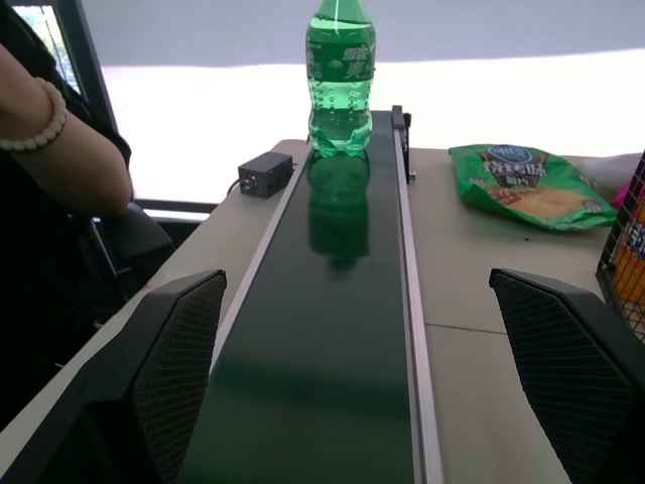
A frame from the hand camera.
- Okay, point (x=56, y=160) versus point (x=483, y=148): which one's closer to the camera?
= point (x=56, y=160)
- Give me the direct distance from point (x=318, y=79) to point (x=598, y=410). Use cm. Number only.
= 33.6
- What is the distance between the camera and point (x=598, y=410) (cm)? Number only.
= 6.4
